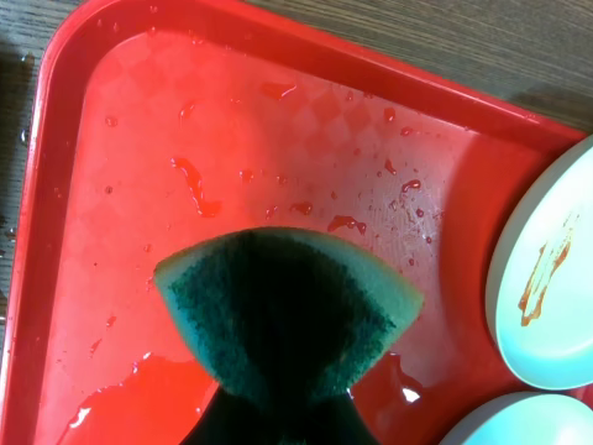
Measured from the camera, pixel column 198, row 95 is 7 in away.
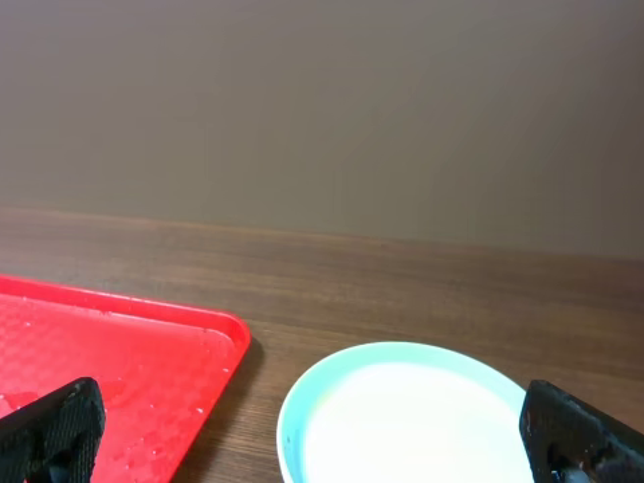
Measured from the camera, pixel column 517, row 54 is 20 in away.
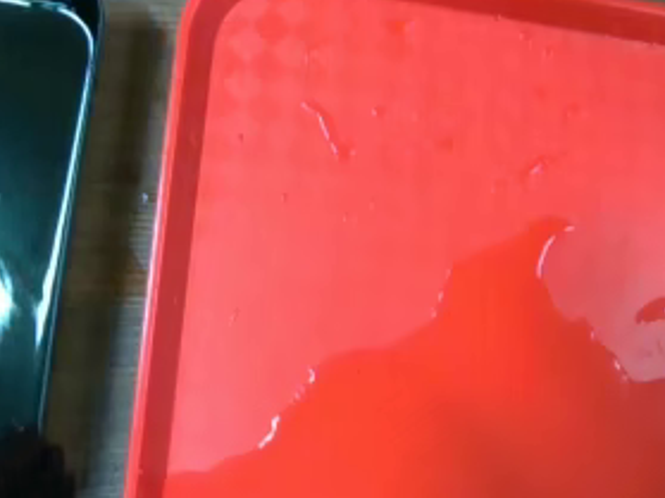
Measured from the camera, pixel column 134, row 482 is 12 in away.
